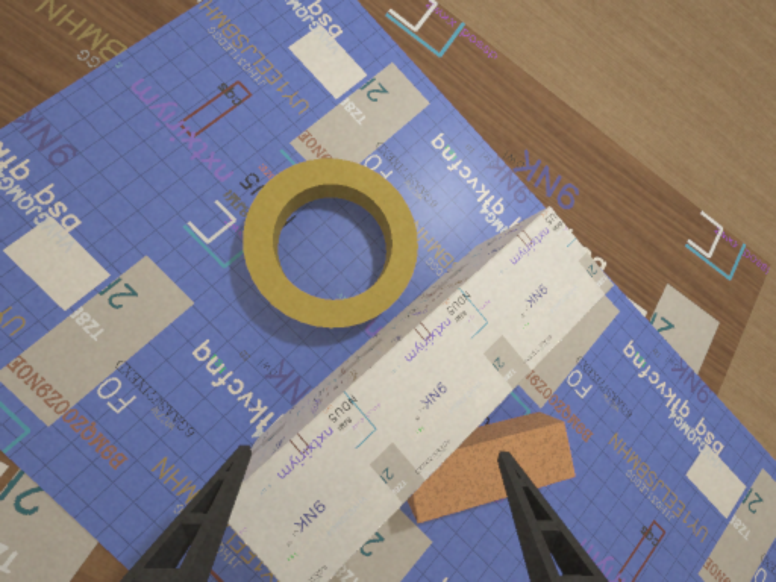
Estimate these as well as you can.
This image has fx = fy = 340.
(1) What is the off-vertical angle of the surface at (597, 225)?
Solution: 90 deg
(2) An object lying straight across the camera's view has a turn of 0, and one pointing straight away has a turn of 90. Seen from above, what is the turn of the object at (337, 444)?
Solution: 41 deg
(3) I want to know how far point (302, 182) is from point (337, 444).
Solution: 6.2 inches
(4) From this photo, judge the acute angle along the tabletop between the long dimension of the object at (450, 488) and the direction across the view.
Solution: 10 deg
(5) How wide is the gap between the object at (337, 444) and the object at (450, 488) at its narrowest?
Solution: 0.6 inches
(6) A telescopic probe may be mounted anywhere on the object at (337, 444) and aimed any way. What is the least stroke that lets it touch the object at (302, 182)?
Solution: 0.4 inches
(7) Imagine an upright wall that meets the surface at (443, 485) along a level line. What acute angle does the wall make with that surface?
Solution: 90 deg
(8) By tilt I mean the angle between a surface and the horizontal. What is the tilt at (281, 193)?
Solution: 1 deg
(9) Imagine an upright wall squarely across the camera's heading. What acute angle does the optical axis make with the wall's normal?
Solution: 78 deg
